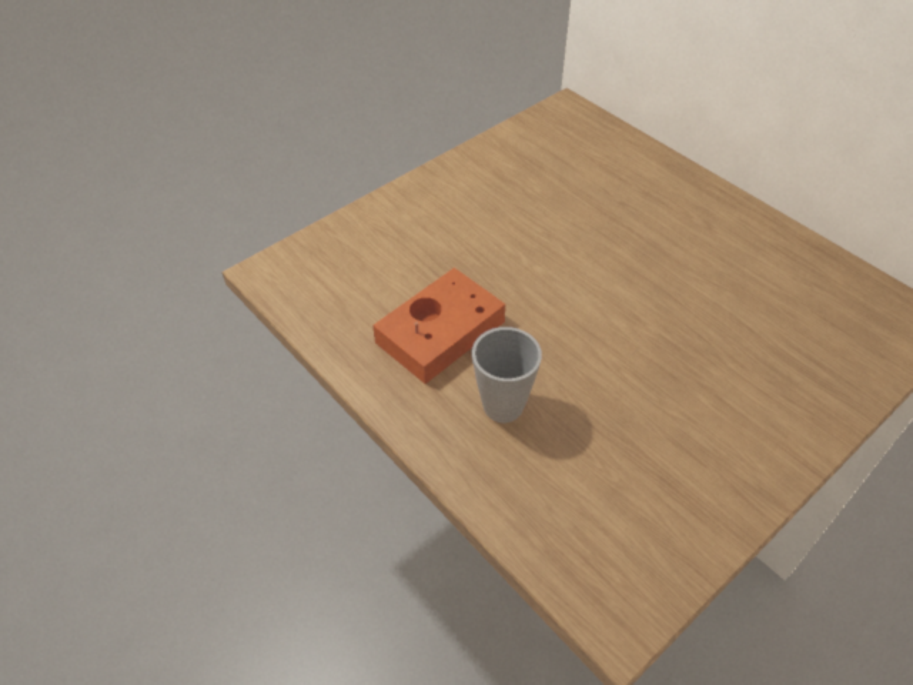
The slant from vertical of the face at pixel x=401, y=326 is 90°.
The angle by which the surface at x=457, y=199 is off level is 0°.
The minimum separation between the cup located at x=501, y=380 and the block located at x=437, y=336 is 6.0 cm.
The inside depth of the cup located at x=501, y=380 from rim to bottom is 9.7 cm.
